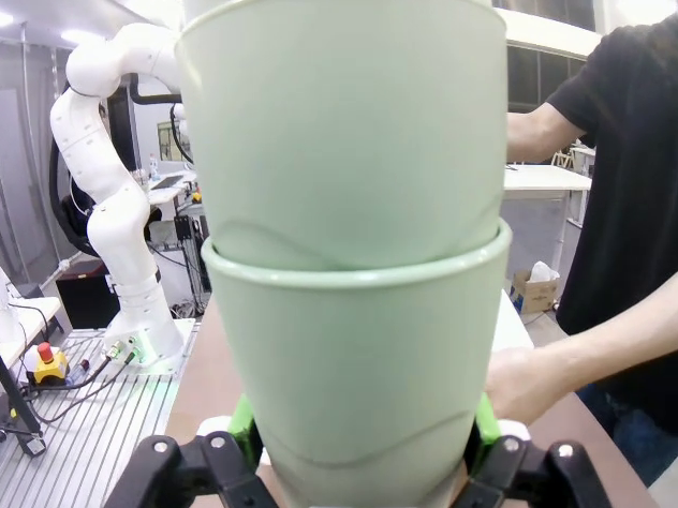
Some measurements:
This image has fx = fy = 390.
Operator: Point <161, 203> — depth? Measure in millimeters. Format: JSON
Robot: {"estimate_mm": 2189}
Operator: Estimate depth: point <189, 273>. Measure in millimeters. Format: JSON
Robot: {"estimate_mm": 2253}
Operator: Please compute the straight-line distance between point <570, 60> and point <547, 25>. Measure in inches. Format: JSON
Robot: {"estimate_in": 30.0}
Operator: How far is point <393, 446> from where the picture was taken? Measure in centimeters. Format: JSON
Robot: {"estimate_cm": 8.2}
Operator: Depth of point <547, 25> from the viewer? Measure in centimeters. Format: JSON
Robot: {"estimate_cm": 486.9}
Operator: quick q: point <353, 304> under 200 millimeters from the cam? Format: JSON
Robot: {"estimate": true}
